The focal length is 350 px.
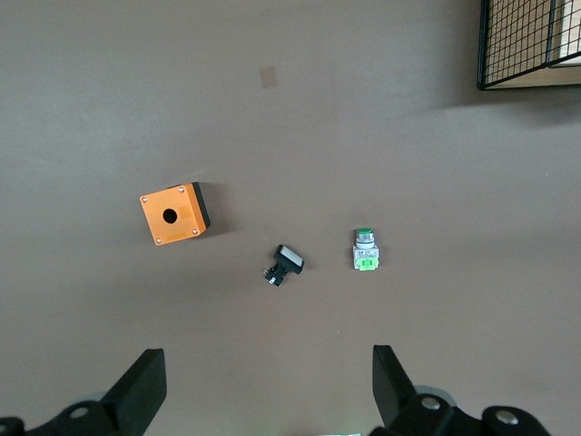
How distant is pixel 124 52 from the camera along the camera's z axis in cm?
52.5

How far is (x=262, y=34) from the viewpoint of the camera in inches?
20.24

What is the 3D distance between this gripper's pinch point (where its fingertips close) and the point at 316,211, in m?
0.415

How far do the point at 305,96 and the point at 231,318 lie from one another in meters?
0.388

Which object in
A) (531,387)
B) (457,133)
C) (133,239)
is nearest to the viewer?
(457,133)

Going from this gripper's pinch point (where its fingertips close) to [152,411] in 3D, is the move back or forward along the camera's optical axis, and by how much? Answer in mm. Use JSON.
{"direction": "back", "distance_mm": 27}

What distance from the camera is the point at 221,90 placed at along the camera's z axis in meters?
0.532

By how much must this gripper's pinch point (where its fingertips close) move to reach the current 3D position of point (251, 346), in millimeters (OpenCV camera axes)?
(-65, 159, 461)

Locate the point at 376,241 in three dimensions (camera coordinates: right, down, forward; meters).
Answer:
(0.136, 0.031, 0.577)

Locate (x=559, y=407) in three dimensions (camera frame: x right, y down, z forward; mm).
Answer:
(481, 335, 632)

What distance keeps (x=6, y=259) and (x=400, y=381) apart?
717mm

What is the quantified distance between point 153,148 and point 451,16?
487mm

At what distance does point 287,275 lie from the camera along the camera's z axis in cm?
59.4

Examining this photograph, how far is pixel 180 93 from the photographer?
0.535m

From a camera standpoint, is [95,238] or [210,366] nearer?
[95,238]

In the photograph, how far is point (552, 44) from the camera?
37.4 centimetres

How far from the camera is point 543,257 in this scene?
0.575 m

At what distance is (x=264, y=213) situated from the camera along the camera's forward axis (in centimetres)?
57.2

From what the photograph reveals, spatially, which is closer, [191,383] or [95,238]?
[95,238]

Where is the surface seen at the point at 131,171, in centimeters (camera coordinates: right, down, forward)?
(-26.0, -8.1, 56.3)

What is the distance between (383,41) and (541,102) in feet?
0.841

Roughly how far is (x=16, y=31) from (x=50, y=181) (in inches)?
8.79

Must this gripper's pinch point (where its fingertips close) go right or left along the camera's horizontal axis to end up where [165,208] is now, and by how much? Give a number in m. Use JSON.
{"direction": "left", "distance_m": 0.174}

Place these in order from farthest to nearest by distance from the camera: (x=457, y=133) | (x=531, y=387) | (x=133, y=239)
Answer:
(x=531, y=387), (x=133, y=239), (x=457, y=133)

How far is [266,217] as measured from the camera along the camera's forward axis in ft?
1.880

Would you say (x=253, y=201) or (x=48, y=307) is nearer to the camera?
(x=253, y=201)

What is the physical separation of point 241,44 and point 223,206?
0.246 m
